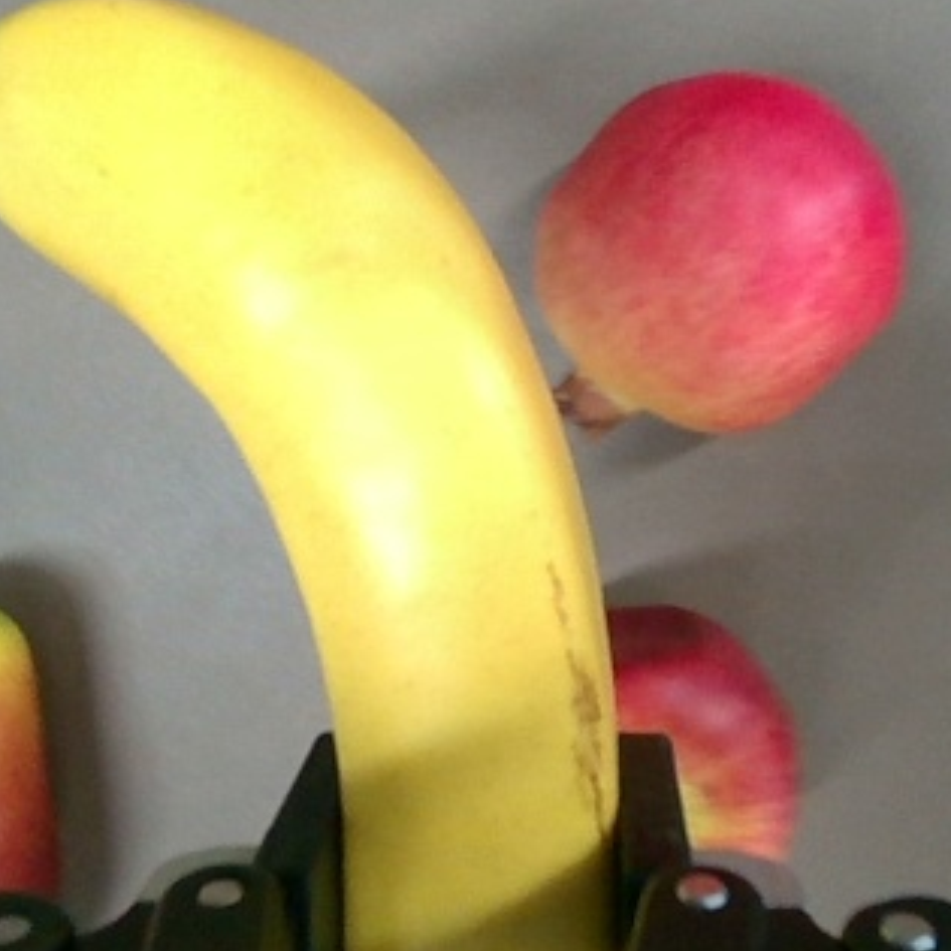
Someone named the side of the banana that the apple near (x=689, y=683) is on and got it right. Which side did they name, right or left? Right
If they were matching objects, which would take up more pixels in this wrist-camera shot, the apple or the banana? The banana
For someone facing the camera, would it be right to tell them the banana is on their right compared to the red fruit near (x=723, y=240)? Yes
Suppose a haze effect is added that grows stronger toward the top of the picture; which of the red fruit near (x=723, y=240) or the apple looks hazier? The red fruit
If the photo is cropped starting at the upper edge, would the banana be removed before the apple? Yes
